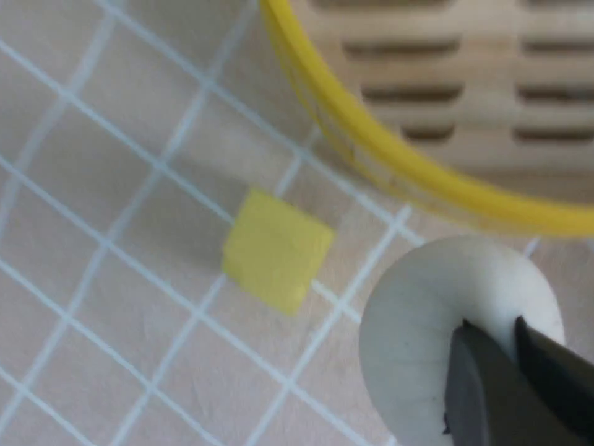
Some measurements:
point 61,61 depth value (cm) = 24.6
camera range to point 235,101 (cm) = 24.2
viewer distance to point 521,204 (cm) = 17.4
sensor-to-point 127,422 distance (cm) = 25.1
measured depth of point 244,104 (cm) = 24.2
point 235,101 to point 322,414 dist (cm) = 14.1
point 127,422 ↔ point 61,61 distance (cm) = 16.4
